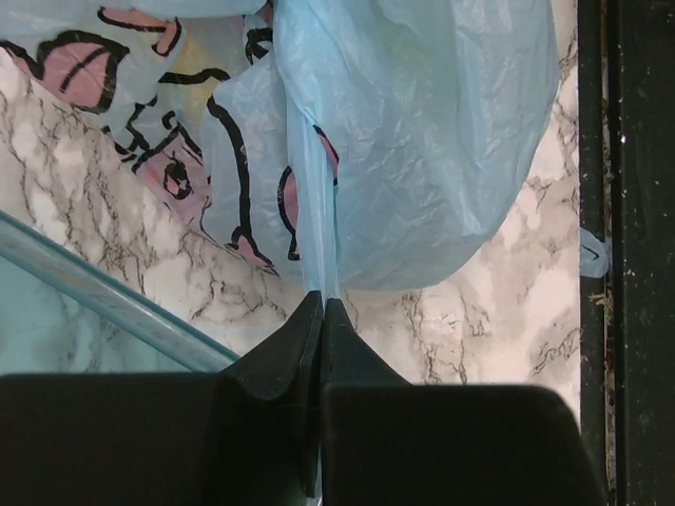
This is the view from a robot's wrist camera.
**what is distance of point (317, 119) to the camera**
Approx. 5.3 in.

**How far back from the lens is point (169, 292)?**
Approx. 9.7 in.

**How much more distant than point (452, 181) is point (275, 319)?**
Approx. 4.1 in.

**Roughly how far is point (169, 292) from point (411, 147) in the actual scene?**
Approx. 6.9 in.

